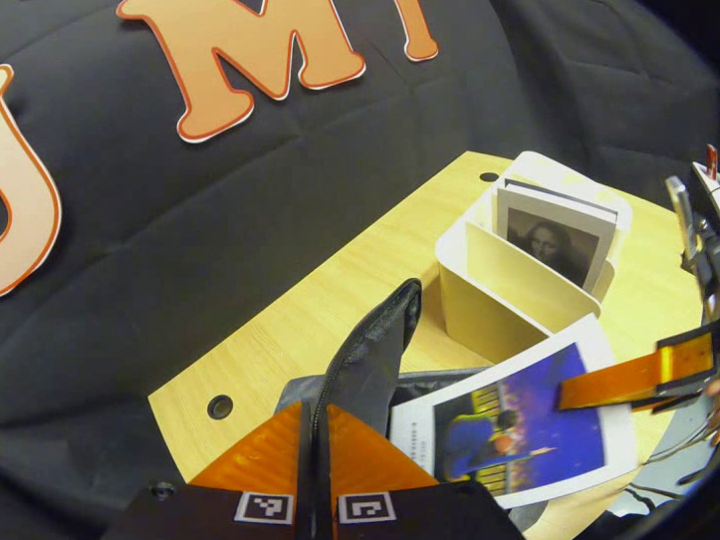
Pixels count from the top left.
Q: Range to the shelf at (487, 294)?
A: 15 in
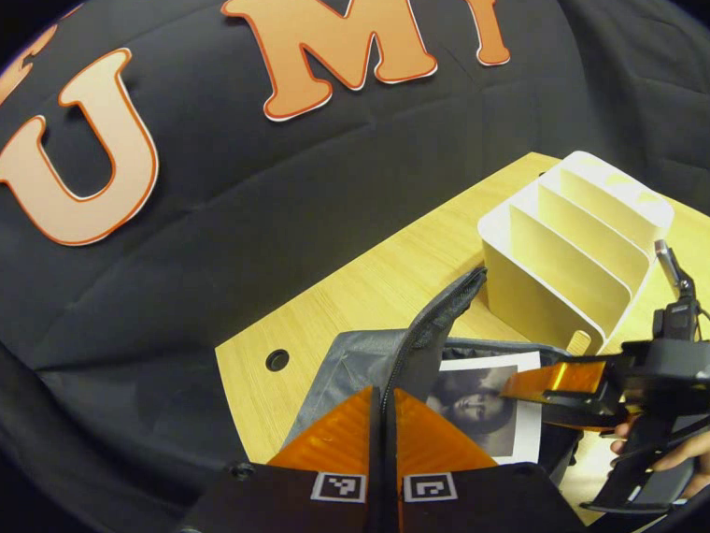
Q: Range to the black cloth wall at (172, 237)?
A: 19 in
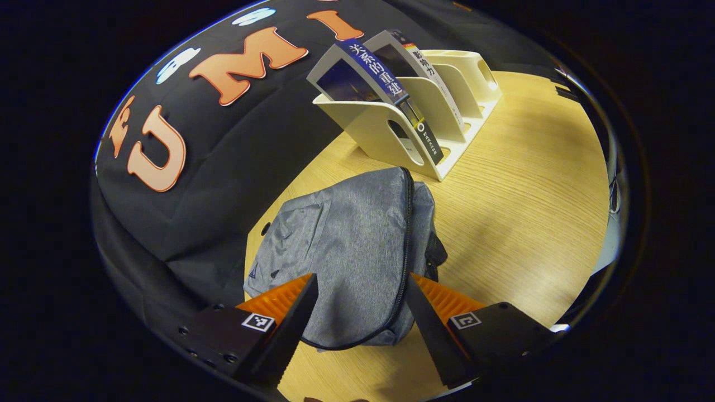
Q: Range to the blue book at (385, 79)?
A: 6 in
